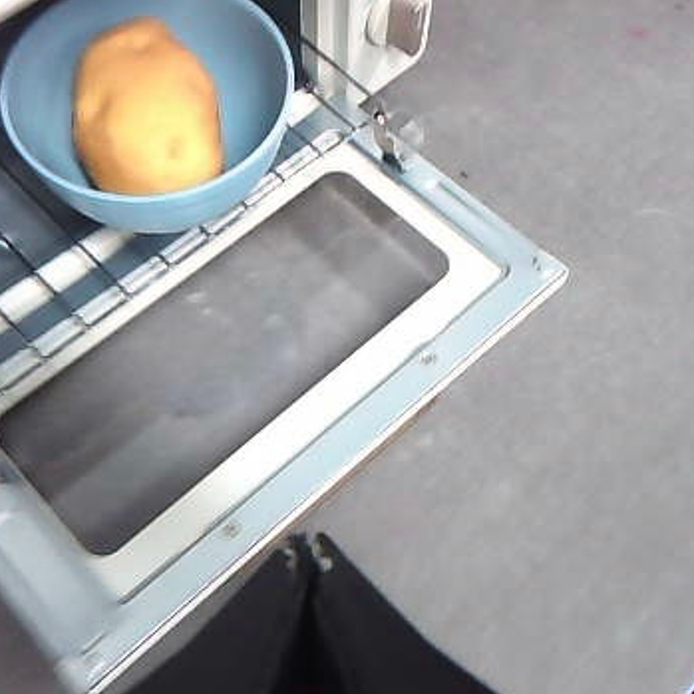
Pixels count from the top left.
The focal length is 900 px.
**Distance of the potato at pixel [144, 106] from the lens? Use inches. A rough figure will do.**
16 inches

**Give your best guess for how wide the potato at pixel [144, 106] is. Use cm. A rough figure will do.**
6 centimetres

